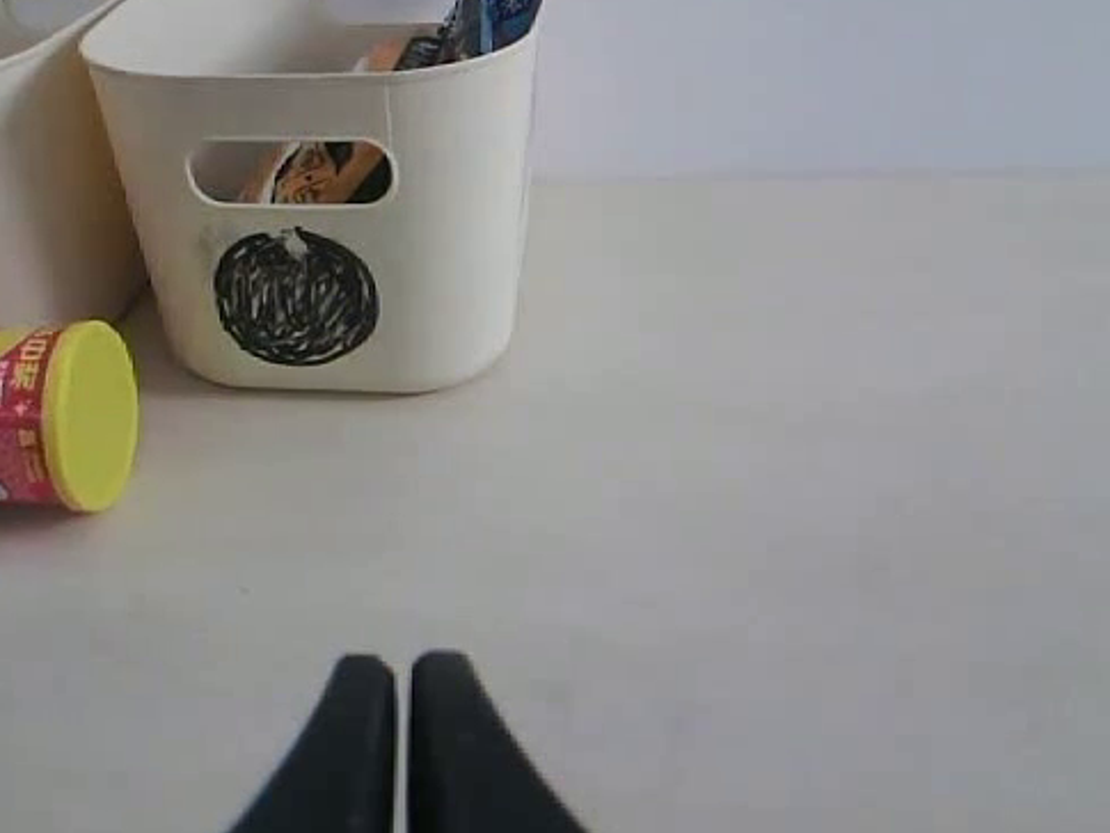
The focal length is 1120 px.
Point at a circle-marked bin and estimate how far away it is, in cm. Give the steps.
Location: (415, 266)
Endpoints: (120, 161), (527, 161)
Size in the image = 527 - 120 = 407 px
Physical size: about 16.0 cm
Distance from the camera = focal length * physical size / size in the image = 1120 * 16.0 / 407 = 44.0 cm
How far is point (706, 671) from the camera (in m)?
0.350
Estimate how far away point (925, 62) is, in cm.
60.7
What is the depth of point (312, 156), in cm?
46.5
